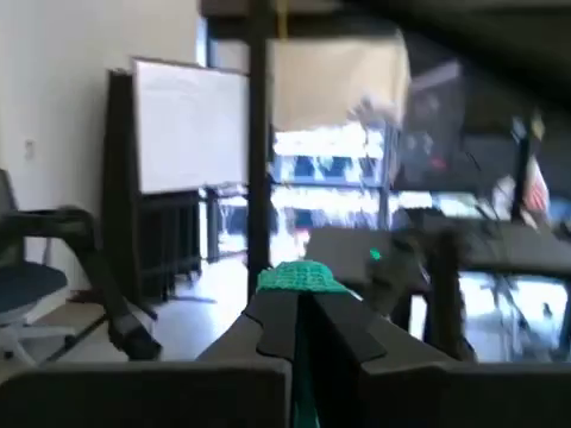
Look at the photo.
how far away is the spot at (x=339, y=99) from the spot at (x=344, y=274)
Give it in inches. About 99.8 inches
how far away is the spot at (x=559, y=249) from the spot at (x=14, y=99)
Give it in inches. About 108.3 inches
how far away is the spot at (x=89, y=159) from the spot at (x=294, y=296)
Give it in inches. About 119.8 inches
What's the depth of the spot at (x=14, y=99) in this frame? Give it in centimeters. About 220.2 centimeters
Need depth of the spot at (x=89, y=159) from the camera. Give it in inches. About 107.5 inches
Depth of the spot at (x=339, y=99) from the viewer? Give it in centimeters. About 332.7 centimeters
